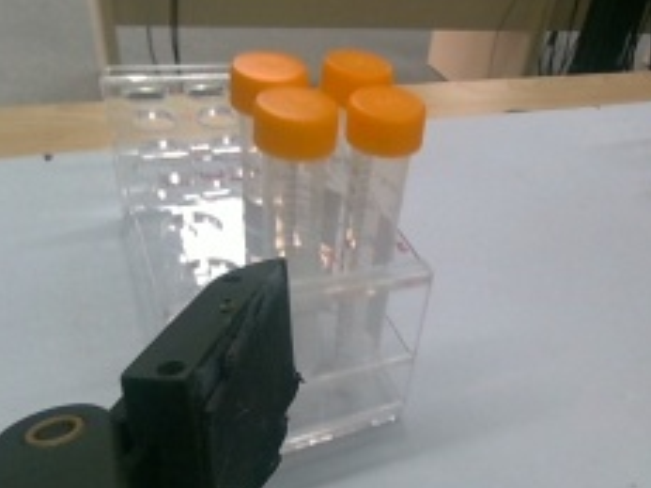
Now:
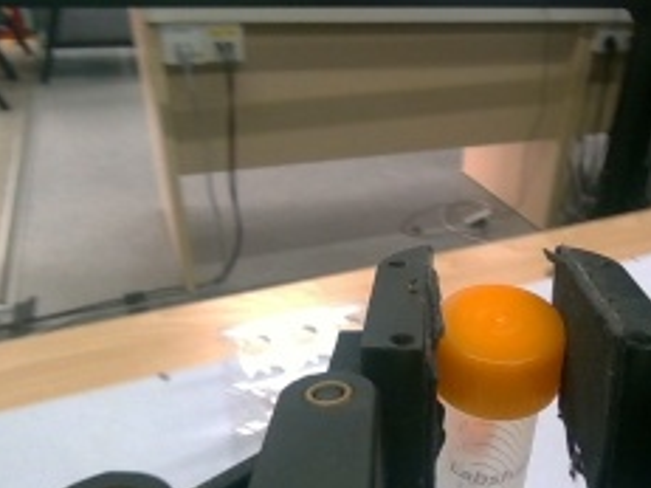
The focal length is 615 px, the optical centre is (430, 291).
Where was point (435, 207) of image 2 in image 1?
hidden
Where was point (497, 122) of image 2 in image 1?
[468, 5]
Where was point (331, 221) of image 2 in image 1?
hidden
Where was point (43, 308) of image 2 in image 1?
out of view
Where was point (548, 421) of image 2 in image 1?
[486, 237]
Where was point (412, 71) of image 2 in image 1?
out of view
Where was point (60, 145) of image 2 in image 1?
out of view
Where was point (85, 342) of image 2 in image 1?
out of view
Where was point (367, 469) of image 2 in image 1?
on the gripper
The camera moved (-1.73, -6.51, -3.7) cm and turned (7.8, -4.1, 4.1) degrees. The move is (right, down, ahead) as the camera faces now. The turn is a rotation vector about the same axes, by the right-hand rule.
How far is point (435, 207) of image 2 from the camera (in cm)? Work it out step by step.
In image 1: hidden, so can't triangulate
Estimated depth ≈ 217.8 cm
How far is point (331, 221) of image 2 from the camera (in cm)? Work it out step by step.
In image 1: hidden, so can't triangulate
Estimated depth ≈ 203.1 cm
